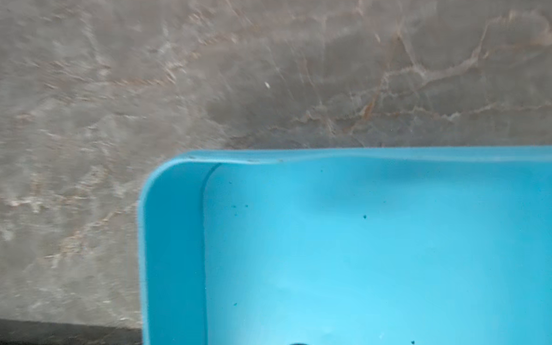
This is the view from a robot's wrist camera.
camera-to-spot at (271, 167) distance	16.4 cm
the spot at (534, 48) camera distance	14.6 cm
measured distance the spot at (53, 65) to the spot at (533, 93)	24.8 cm
